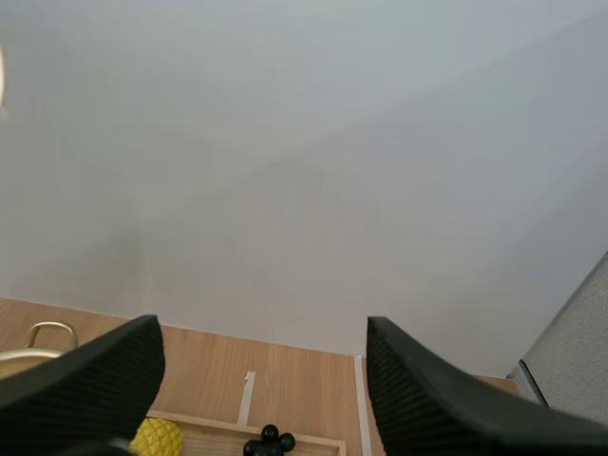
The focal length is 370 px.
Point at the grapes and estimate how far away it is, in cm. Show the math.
Pixel: (267, 439)
Endpoints: (249, 440), (294, 440)
Size in the image = 294 - 249 = 45 px
True size ≈ 5.3 cm
Distance from the camera = focal length * true size / size in the image = 370 * 5.3 / 45 = 43.6 cm
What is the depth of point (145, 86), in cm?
37.3
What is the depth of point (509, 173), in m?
0.413
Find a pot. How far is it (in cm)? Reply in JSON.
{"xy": [29, 350], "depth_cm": 41.4}
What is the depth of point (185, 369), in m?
0.515
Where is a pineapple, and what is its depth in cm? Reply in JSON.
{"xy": [156, 437], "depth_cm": 37.4}
